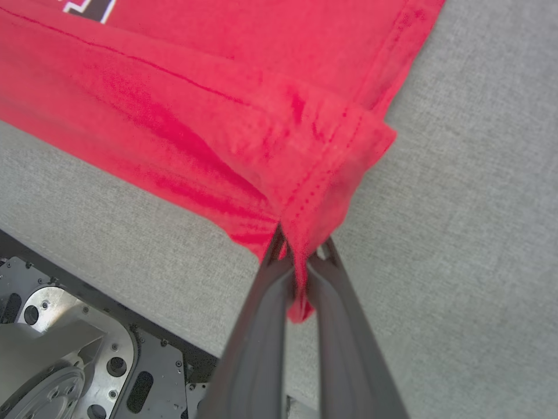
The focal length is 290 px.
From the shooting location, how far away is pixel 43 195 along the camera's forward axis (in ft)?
0.583

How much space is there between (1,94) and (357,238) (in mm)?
216

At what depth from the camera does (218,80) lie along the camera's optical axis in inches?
5.40

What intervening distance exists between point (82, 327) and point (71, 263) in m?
0.247

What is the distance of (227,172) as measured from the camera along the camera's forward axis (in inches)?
5.61

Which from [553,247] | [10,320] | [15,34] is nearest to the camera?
[553,247]

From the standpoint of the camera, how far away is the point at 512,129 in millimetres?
130

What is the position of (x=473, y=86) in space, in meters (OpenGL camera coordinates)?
(0.097, 0.061, -0.132)

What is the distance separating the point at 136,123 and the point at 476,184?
17.5 centimetres

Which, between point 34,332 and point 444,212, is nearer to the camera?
point 444,212

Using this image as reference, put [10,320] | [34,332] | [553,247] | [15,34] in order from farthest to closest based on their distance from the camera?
[10,320]
[34,332]
[15,34]
[553,247]

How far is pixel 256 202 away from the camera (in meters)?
0.141

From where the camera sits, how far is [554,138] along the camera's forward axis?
12.8 centimetres

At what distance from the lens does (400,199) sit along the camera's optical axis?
0.139 meters

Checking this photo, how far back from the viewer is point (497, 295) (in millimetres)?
135

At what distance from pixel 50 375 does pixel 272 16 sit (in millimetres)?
338

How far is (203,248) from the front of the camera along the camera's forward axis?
0.159 m

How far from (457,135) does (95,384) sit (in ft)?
1.506

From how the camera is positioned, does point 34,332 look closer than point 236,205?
No

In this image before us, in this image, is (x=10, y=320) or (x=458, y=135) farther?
(x=10, y=320)

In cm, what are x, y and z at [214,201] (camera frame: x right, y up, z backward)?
(-3.3, 0.4, -14.8)

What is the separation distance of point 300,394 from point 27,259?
1.419 ft

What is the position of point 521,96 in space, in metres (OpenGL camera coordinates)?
(0.121, 0.056, -0.129)
